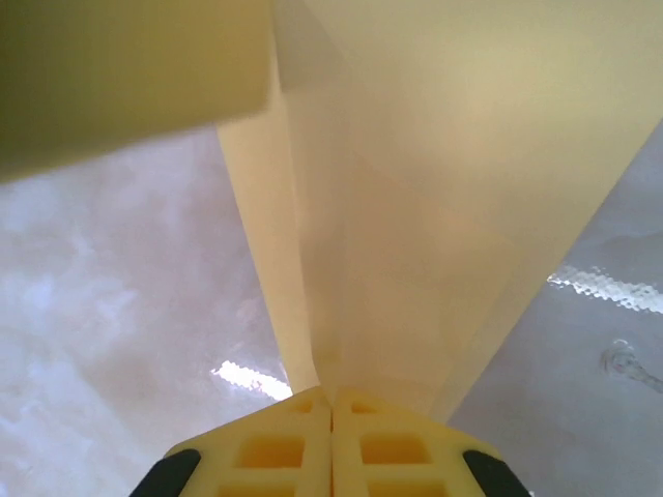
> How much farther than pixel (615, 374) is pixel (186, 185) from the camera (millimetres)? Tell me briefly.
Looks like 23 millimeters.
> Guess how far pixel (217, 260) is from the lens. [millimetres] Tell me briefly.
Maybe 110 millimeters.
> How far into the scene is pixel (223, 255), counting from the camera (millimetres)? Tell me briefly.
About 110 millimeters.
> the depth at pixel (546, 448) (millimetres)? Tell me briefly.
The depth is 92 millimeters.
